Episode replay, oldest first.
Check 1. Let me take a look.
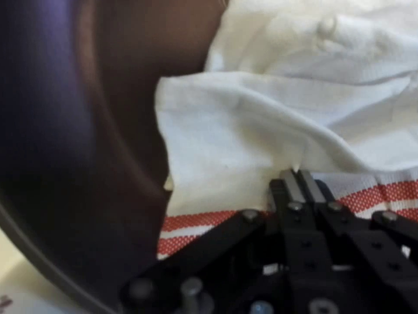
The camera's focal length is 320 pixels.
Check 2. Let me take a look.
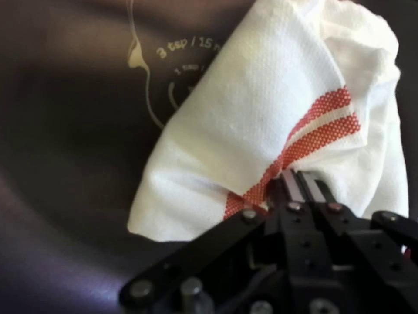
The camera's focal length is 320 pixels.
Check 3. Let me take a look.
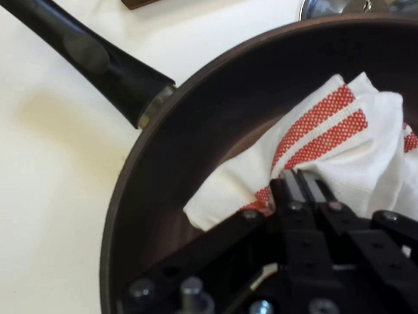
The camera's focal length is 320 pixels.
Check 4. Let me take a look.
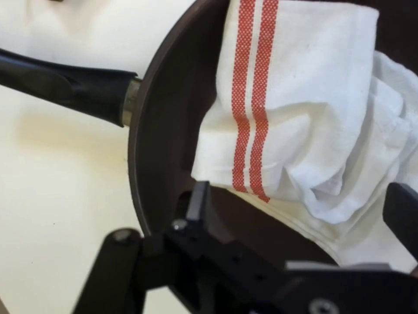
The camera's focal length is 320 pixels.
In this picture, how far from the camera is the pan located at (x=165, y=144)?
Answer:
25.6 cm
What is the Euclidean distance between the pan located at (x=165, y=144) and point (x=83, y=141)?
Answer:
10.9 cm
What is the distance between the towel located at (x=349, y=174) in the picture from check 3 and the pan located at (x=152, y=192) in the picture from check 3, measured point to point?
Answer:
13.0 cm
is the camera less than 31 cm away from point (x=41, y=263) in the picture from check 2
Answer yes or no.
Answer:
yes
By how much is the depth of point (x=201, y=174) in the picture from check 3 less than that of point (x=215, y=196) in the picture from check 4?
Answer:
4.7 cm
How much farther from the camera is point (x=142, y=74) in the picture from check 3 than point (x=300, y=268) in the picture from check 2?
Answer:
13.8 cm
